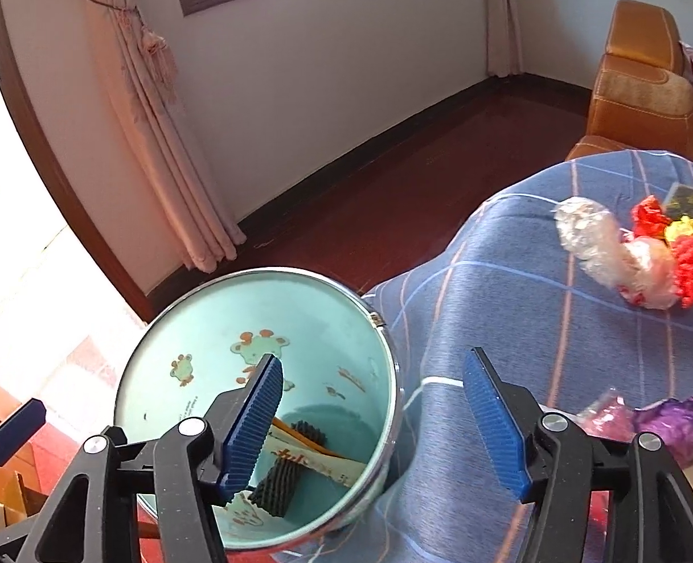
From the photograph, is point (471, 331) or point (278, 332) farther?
point (278, 332)

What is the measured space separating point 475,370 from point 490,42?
8.086ft

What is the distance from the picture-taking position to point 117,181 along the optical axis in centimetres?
81.5

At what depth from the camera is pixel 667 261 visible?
0.533 ft

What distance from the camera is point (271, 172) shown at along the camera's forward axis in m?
1.23

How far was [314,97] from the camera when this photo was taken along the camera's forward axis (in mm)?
1196

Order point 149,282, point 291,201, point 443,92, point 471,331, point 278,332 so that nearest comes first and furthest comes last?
point 471,331 < point 278,332 < point 149,282 < point 291,201 < point 443,92

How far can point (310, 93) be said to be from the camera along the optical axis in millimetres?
1174

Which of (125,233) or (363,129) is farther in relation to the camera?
(363,129)

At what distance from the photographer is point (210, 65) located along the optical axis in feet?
2.83

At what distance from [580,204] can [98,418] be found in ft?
4.30

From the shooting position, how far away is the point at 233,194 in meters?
1.16

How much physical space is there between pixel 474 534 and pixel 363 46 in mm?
1538

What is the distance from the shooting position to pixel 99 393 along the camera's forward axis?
954mm

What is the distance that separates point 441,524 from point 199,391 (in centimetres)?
26.7

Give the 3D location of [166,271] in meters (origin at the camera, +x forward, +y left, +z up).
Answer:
(1.079, 0.609, 0.028)

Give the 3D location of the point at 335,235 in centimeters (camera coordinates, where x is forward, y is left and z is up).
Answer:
(127.9, 4.0, 16.8)

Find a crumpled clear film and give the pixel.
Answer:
(595, 242)

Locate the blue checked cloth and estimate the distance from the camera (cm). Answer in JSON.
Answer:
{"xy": [487, 282], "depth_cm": 22.2}
